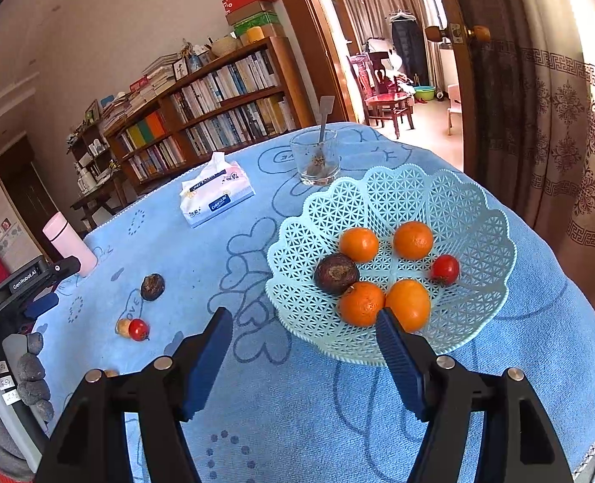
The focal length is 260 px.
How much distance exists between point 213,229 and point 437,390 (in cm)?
38.3

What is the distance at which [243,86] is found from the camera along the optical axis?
46.30 inches

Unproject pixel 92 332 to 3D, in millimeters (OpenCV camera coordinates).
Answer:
(-336, 146, 303)

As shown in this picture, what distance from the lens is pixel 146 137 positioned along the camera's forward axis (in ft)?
5.268

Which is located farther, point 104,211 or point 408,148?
point 104,211

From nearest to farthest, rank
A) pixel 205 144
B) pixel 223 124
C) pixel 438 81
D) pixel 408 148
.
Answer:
pixel 408 148
pixel 223 124
pixel 205 144
pixel 438 81

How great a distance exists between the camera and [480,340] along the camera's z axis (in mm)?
154

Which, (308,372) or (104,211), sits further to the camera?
(104,211)

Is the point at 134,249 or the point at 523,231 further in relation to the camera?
the point at 134,249

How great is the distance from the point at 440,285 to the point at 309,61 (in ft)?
4.507

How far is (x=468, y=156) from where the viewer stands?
589mm

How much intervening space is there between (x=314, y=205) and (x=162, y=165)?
1866 mm

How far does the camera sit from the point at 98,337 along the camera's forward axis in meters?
0.293

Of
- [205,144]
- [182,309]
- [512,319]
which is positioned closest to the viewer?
[512,319]

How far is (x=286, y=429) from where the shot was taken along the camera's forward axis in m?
0.161

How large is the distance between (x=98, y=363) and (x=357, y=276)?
0.368 metres

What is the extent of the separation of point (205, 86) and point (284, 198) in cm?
127.2

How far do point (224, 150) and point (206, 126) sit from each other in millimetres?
202

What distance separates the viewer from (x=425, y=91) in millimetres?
3200

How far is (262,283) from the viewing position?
0.282m

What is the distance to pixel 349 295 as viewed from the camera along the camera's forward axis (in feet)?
0.659

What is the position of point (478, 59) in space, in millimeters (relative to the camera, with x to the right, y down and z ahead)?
(648, -664, 577)

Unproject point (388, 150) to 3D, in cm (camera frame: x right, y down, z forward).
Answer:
(15.3, -15.6, 40.1)
